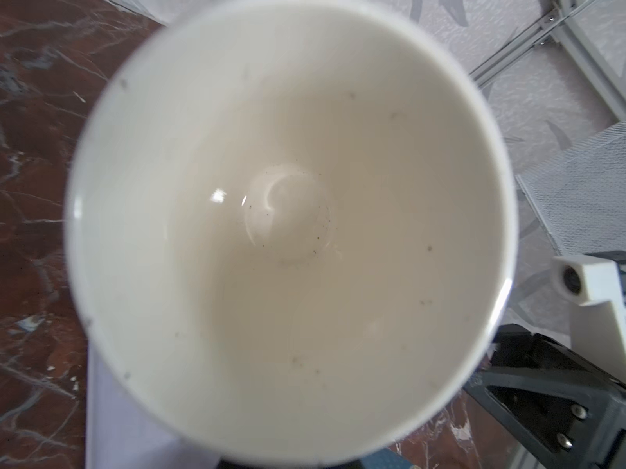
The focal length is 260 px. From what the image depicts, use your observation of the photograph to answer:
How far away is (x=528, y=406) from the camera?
200 mm

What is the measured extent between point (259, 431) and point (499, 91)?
0.834m

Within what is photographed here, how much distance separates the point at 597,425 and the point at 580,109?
634 millimetres

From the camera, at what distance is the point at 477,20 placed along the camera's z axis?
21.69 inches

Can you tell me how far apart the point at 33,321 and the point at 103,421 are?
83 mm

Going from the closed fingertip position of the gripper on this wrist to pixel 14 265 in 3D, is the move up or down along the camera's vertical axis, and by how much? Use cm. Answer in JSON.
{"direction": "up", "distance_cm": 2.9}

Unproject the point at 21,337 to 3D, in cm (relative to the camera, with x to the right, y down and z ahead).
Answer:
(-20.1, 6.7, 17.0)

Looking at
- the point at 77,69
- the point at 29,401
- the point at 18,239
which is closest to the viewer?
the point at 29,401

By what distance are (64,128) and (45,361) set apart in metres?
0.189

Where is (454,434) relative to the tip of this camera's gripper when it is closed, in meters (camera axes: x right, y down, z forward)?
(0.231, 0.248, 0.341)

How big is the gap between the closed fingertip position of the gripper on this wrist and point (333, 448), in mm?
40

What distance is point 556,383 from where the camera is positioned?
180 mm

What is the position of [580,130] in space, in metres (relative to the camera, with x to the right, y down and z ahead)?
(0.538, -0.197, 0.563)

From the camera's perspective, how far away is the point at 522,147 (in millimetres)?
632

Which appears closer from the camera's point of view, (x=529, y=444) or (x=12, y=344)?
(x=12, y=344)

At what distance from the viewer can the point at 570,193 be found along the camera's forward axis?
0.565m

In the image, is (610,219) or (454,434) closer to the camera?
(454,434)

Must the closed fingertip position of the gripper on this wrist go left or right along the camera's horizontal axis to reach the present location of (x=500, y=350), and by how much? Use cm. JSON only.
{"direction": "right", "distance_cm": 17.5}

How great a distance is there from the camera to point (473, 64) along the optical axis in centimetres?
64.9

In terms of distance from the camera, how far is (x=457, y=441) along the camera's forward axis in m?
0.434

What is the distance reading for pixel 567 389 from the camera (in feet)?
0.582

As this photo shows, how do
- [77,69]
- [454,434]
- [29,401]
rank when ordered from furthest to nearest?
1. [454,434]
2. [77,69]
3. [29,401]

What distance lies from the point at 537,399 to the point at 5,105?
47.4cm

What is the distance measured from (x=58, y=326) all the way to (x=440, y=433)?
496 millimetres

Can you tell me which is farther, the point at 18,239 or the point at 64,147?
the point at 64,147

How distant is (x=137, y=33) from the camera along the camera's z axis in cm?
32.2

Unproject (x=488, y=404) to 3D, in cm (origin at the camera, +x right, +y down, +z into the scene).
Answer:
(12.5, 11.3, 19.6)
